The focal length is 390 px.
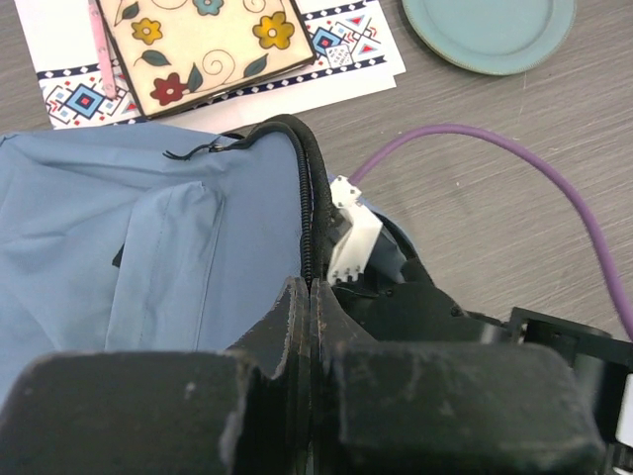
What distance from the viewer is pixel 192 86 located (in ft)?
1.425

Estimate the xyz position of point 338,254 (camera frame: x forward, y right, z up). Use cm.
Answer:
(29.6, 1.6, -1.2)

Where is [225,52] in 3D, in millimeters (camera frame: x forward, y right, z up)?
(446, -107, 215)

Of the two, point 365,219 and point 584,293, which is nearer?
point 365,219

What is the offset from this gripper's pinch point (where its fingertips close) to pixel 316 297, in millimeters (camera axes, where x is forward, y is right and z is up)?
(-29, 3, 0)

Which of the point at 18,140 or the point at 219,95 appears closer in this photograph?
the point at 18,140

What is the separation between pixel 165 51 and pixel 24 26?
164mm

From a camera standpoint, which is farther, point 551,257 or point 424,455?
point 551,257

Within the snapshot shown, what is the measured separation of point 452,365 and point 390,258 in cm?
31.5

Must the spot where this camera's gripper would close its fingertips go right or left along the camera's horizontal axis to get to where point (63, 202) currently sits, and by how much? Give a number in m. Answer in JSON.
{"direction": "left", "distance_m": 0.213}

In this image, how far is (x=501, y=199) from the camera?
455 millimetres

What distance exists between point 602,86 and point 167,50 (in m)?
0.532

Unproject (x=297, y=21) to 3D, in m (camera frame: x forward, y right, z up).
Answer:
(0.449, -0.024, 0.254)

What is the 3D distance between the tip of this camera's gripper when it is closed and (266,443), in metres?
0.100

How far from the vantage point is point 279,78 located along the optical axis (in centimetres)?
45.8

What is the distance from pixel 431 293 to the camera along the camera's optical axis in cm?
19.5

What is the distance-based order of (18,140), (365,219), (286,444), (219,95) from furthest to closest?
(219,95)
(18,140)
(365,219)
(286,444)

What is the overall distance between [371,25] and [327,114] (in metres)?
0.130

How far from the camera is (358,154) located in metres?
0.452

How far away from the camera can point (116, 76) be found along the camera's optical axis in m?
0.441

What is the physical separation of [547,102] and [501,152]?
0.092 m

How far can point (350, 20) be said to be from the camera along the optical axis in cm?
47.4

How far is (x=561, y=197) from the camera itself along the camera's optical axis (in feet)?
1.507

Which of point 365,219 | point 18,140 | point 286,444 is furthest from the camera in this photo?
point 18,140

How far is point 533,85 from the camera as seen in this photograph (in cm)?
47.7

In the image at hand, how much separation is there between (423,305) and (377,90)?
1.124 ft

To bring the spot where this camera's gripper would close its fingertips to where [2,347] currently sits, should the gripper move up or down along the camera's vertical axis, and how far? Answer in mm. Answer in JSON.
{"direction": "down", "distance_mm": 72}
